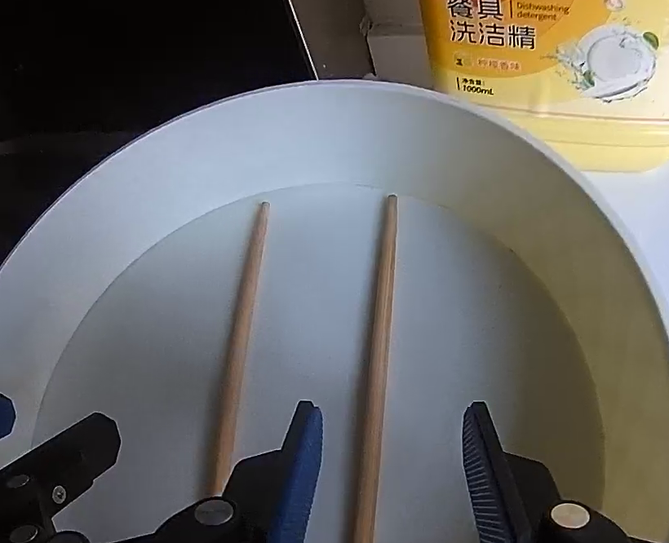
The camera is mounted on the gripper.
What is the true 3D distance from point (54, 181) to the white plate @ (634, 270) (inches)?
Approx. 17.8 inches
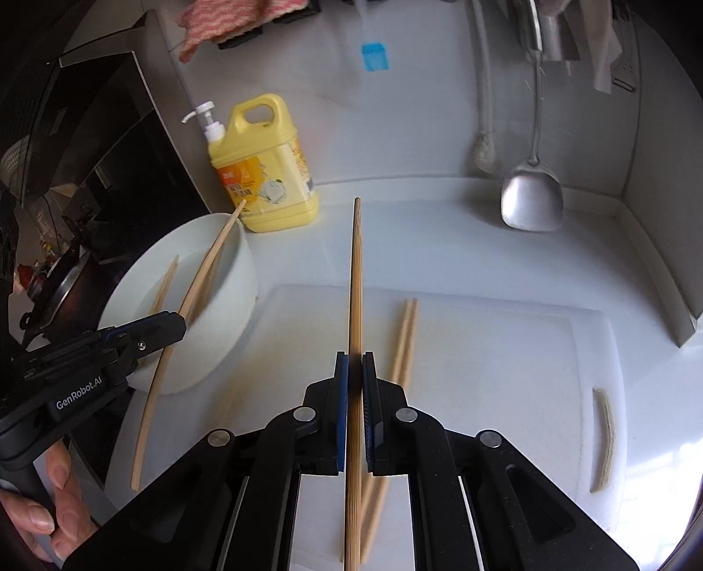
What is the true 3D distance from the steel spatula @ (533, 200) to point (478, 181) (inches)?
Approx. 3.9 inches
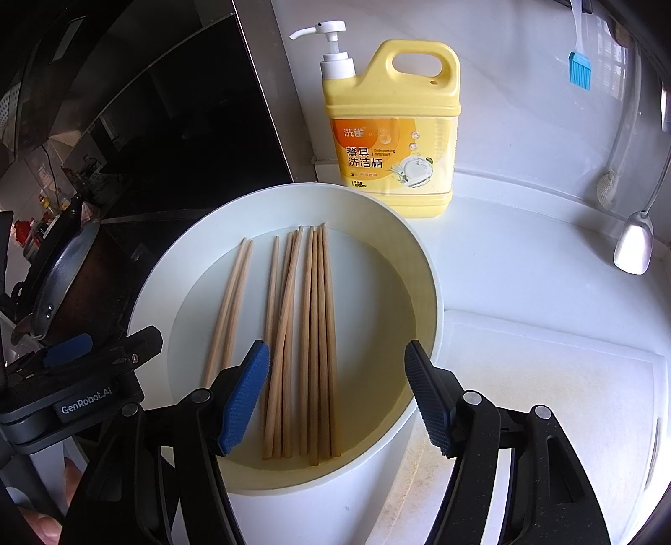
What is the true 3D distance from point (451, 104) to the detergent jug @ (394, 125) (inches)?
Approx. 2.4 inches
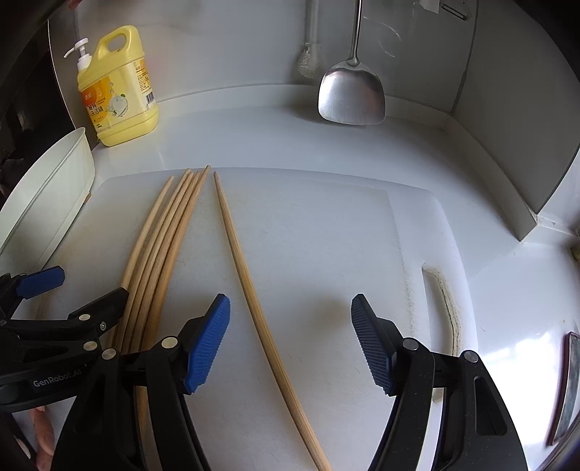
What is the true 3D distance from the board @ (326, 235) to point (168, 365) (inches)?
Approx. 4.9 inches
